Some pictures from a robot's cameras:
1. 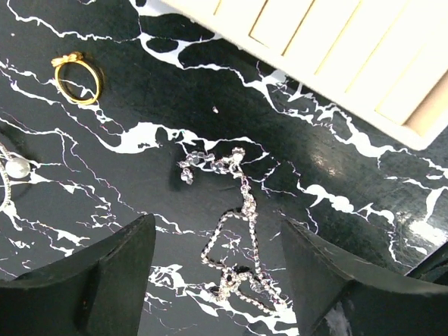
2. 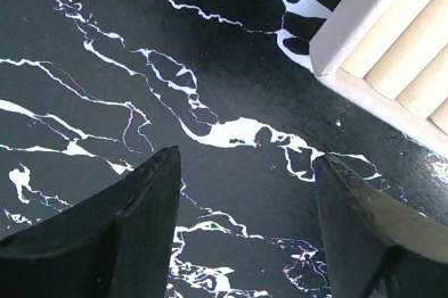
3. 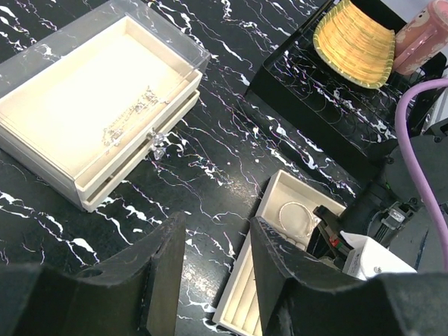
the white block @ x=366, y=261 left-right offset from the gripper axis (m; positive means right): 0.118
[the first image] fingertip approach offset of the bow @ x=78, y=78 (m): 0.051
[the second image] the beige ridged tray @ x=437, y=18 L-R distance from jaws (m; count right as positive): 0.062
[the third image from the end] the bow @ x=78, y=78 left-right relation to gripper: left
